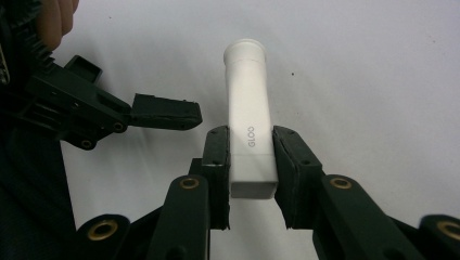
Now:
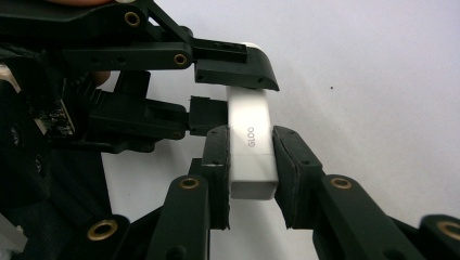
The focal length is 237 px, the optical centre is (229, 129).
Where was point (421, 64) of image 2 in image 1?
[377, 53]
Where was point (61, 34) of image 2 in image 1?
out of view
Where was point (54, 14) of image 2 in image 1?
out of view
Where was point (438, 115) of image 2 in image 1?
[389, 100]
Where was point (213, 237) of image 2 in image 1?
hidden
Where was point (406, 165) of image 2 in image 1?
[358, 147]
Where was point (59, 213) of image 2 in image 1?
[18, 205]
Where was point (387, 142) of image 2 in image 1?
[343, 126]
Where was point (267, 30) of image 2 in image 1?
[233, 17]
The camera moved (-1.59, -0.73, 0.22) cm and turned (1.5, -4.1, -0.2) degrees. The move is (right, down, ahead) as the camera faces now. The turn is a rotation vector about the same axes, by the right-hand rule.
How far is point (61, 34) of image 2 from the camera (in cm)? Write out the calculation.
In image 1: out of view, so can't triangulate
Estimated depth ≈ 8.6 cm
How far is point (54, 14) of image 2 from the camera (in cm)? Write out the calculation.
In image 1: out of view, so can't triangulate
Estimated depth ≈ 8.4 cm
